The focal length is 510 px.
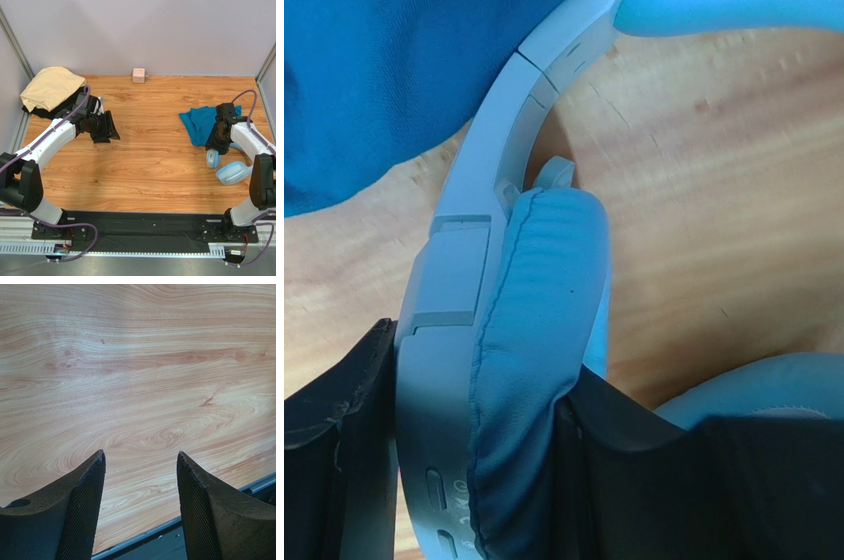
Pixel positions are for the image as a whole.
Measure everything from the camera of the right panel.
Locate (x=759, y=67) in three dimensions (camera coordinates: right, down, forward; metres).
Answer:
(0.055, -0.061, 0.158)

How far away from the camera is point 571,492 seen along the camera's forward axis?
9.5 centimetres

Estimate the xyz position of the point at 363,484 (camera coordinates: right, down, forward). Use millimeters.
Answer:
(-39, 40, 94)

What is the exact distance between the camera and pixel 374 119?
140mm

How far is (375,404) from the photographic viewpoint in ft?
0.329

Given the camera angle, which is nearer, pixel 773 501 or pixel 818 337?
pixel 773 501

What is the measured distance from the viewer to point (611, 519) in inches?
2.88

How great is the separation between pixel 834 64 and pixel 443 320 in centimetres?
13.4

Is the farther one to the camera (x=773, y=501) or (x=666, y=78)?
(x=666, y=78)

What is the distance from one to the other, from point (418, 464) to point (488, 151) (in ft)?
0.256

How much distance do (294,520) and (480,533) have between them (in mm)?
46

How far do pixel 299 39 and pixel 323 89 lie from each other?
1.4cm

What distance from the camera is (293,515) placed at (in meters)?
0.059

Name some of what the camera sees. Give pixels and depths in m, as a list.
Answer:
- light-blue headphones [528, 304]: 0.108 m

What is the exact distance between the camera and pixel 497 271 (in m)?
0.112

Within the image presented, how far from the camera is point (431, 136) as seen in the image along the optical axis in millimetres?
151

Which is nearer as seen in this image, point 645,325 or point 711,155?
point 711,155

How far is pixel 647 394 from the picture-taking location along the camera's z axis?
22.5 centimetres
